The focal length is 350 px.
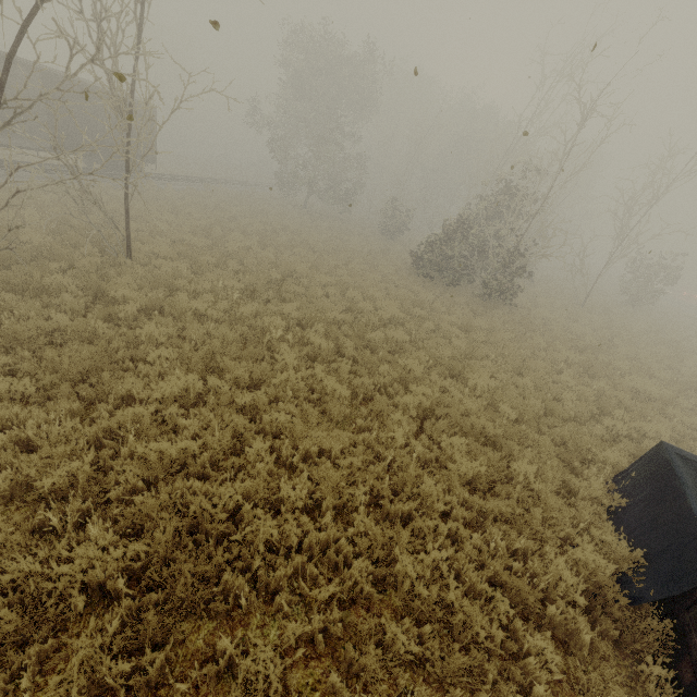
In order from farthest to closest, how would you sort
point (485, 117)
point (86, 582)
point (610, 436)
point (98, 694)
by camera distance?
1. point (485, 117)
2. point (610, 436)
3. point (86, 582)
4. point (98, 694)

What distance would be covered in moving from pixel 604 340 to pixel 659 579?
14.3 metres

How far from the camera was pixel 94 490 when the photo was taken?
437cm

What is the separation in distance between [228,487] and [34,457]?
2528mm

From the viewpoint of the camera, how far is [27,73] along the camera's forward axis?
19.3m

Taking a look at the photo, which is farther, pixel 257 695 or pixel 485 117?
pixel 485 117

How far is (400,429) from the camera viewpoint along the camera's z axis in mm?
6445

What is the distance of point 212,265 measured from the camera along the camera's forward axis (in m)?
12.1

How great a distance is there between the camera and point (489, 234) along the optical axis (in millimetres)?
18516

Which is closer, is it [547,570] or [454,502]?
[547,570]

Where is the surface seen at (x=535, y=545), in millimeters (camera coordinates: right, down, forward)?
(2734, 2878, 5102)

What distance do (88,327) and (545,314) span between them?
1913 centimetres

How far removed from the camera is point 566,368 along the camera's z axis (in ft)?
39.8

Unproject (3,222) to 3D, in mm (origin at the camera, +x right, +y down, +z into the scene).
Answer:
(-11621, -4241, 11750)

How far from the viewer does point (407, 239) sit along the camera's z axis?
3275 centimetres

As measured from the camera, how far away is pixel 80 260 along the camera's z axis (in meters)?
10.4

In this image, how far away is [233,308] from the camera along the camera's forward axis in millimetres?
9914

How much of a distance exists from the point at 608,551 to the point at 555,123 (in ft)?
89.0

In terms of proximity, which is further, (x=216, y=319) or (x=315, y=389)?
(x=216, y=319)

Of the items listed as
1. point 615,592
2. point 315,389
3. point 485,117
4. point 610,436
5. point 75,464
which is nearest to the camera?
point 75,464

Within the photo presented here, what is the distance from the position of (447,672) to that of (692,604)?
3.17m
